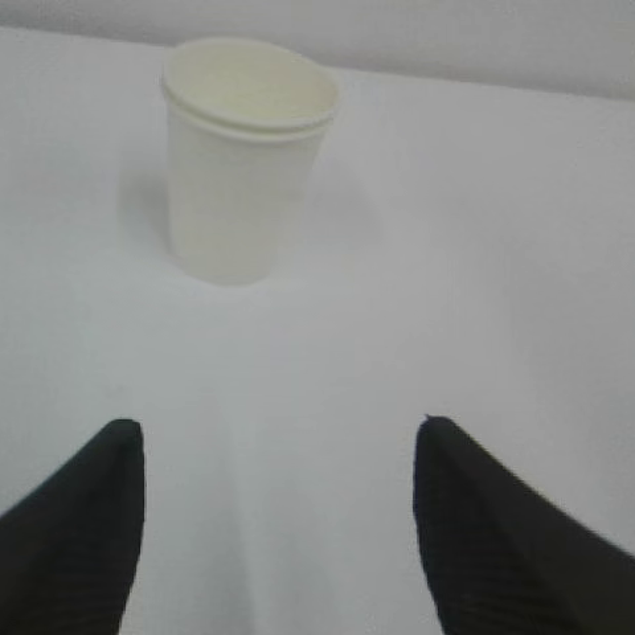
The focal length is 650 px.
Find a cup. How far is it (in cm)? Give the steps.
Location: (250, 105)
Edge pixels: (181, 265), (267, 44)
Apparent span = √((267 - 181)² + (265 - 44)²) = 237 px
Actual span ≈ 10.5 cm
Distance from the camera = focal length · actual span / apparent span = 650 · 10.5 / 237 = 28.8 cm
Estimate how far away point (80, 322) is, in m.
0.274
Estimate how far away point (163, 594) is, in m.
0.199
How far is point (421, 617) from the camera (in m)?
0.208
